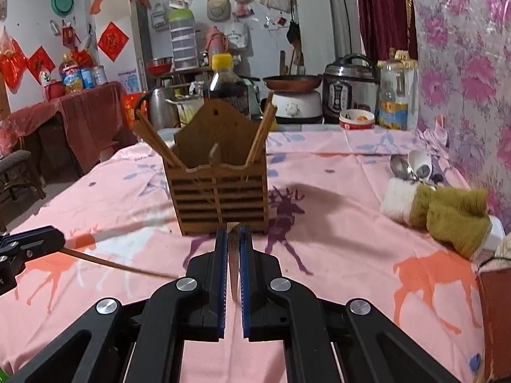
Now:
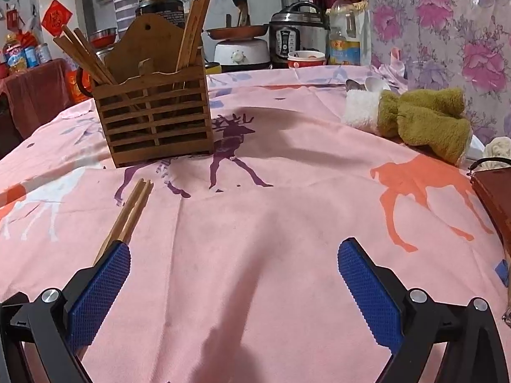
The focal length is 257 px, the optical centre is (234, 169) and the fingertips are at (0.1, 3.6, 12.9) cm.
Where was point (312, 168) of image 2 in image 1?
[347, 260]
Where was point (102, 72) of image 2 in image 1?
[175, 155]
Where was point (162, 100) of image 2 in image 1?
[228, 188]
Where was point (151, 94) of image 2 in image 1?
[218, 182]
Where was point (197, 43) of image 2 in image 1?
[261, 145]
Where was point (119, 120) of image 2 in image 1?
[188, 199]
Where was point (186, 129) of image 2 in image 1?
[246, 212]
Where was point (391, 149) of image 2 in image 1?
[416, 243]
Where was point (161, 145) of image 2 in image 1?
[224, 223]
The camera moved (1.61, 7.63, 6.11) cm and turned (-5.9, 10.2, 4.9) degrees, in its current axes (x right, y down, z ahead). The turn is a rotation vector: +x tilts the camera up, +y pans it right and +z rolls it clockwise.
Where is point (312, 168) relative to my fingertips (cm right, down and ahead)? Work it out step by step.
Match in image 1: (347, 260)
Lens distortion: too large to triangulate
Depth ≈ 26.6 cm
Right of the camera ≈ 8.3 cm
Down from the camera ≈ -0.1 cm
From the fingertips = (right, down, depth) - fingertips = (8.3, -0.1, 26.6) - (0.1, 3.6, 12.9) = (8.2, -3.7, 13.7) cm
Would closing now pinch that exact spot? no
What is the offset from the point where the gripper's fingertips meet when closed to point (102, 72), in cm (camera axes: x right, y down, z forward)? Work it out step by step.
Match in image 1: (175, 155)
Lens distortion: too large to triangulate
Depth ≈ 26.8 cm
Right of the camera ≈ -16.1 cm
Down from the camera ≈ -11.8 cm
From the fingertips = (right, down, depth) - fingertips = (-16.1, -11.8, 26.8) - (0.1, 3.6, 12.9) = (-16.2, -15.4, 13.9) cm
Would closing now pinch that exact spot? no
